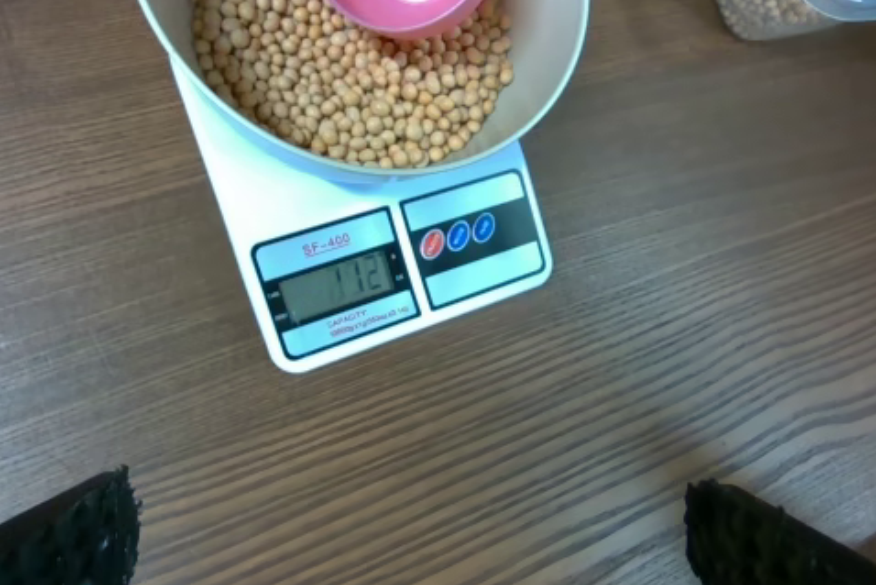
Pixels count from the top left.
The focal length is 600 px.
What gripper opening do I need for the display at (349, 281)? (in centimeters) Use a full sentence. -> Side to side, the width of the display at (349, 281) is about 2.1 cm.
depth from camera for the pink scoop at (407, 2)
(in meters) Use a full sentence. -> From where the picture was taken, the pink scoop at (407, 2) is about 0.250 m away.
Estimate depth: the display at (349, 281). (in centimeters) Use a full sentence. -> Relative to the camera, the display at (349, 281) sits at a depth of 28.1 cm.
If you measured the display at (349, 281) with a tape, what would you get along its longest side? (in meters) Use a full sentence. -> In real life, the display at (349, 281) is about 0.051 m long.
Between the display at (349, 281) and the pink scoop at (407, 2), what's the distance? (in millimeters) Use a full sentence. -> The pink scoop at (407, 2) lies at a distance from the display at (349, 281) of about 124 mm.
